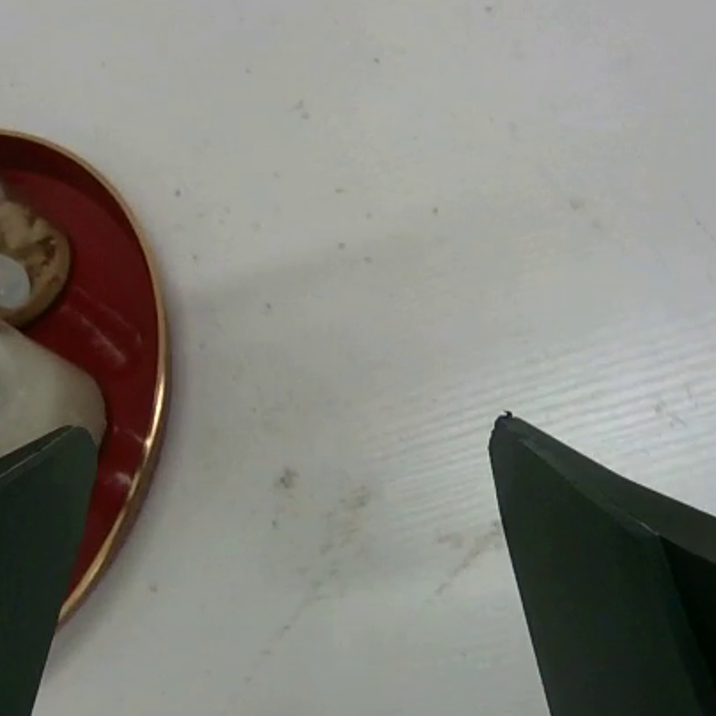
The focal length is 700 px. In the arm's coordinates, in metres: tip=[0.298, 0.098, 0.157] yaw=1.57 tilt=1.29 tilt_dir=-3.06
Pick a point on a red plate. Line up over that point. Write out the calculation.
Red plate: pixel (103, 325)
Where the gripper would land: (400, 531)
Error right in the image ≈ -0.136 m
Error up in the image ≈ 0.102 m
Image right, in the arm's axes = (cos(yaw), sin(yaw)) = (cos(1.57), sin(1.57)) = (0.001, 1.000)
Image up, in the arm's axes = (-sin(yaw), cos(yaw)) = (-1.000, 0.001)
Move = error right × image right + error up × image up = -0.136 × (0.001, 1.000) + 0.102 × (-1.000, 0.001) = (-0.102, -0.136) m
Target = tip + move = (0.298, 0.098) + (-0.102, -0.136) = (0.196, -0.038) m
Distance to move = √((-0.102)² + (-0.136)²) = 0.170 m
Lined up to begin with (within 0.02 m)? 0.170 ≥ 0.02, so no
